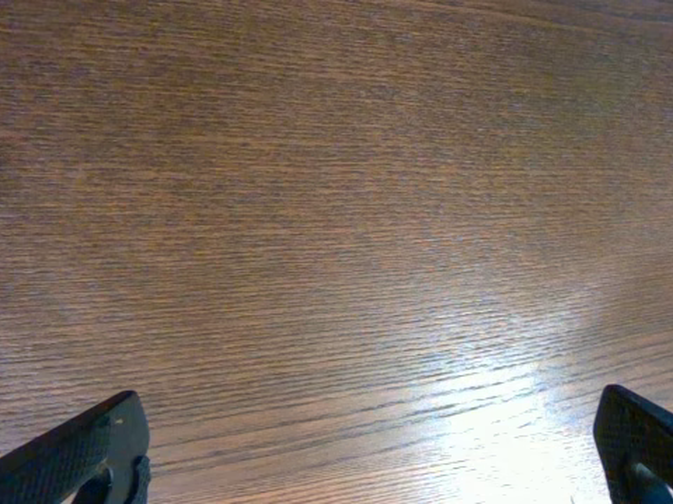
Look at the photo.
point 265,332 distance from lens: 16.5 cm
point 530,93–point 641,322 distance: 12.2 cm
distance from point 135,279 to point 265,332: 4.6 cm
